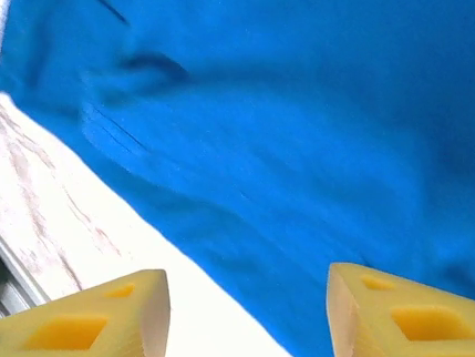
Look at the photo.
Q: the depth at the blue cloth seen at 330,21? Give it in metres.
A: Depth: 0.154 m.
Q: What's the lateral misalignment of the blue cloth seen at 330,21 relative to the jaws? Give it in metres.
A: 0.031 m to the right to line up with the blue cloth seen at 330,21.
Q: The blue cloth seen at 330,21: how far above or below the gripper axis, as the wrist camera sees it? Give it in metres.
A: Moving 0.039 m up aligns it.
